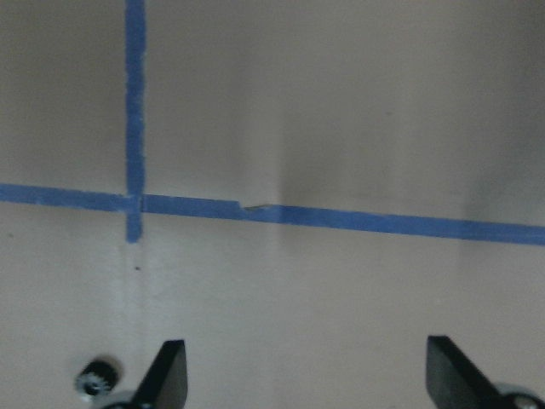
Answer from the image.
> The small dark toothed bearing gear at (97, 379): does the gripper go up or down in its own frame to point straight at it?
Down.
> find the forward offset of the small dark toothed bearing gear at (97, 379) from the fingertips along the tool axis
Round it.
6 cm.
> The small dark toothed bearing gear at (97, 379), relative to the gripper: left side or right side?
Left.
